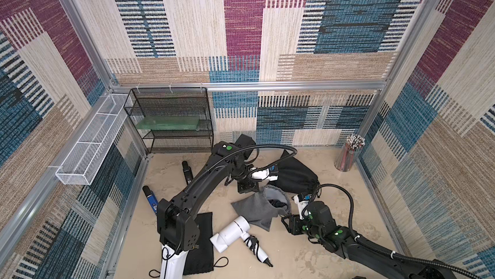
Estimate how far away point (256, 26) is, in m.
0.789
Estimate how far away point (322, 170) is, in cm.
114.3
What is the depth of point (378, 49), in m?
0.864
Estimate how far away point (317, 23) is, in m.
0.784
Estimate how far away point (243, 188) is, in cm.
74.4
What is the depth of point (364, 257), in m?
0.555
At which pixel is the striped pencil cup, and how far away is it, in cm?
(344, 162), 108.8 cm
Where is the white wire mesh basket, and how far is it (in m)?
(81, 164), 0.720 m
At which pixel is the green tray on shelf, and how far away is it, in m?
(153, 123), 1.006 m
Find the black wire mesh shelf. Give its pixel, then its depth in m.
(166, 120), 1.089 m
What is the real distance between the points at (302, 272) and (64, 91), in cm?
103.5
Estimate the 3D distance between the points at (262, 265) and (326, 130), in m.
0.783
